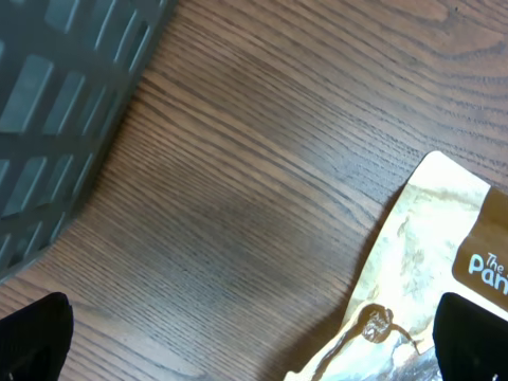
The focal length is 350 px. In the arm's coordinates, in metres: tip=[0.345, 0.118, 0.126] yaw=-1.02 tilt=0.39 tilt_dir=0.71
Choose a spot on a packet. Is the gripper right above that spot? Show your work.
Packet: pixel (464, 243)
Spot straight below the gripper: (259, 229)
Gap right in the picture ≈ 0.121 m
Gap up in the picture ≈ -0.003 m
Picture right, in the arm's axes = (cos(yaw), sin(yaw)) = (cos(-1.02), sin(-1.02)) = (0.523, -0.852)
Picture up, in the arm's axes = (-sin(yaw), cos(yaw)) = (0.852, 0.523)
Move = gap right · picture right + gap up · picture up = 0.121 · (0.523, -0.852) + (-0.003) · (0.852, 0.523) = (0.061, -0.105) m
Target = tip + move = (0.345, 0.118) + (0.061, -0.105) = (0.406, 0.013) m
Length of the move = √(0.061² + (-0.105)²) = 0.121 m
Lined up (within 0.02 m)? 0.121 ≥ 0.02, so no
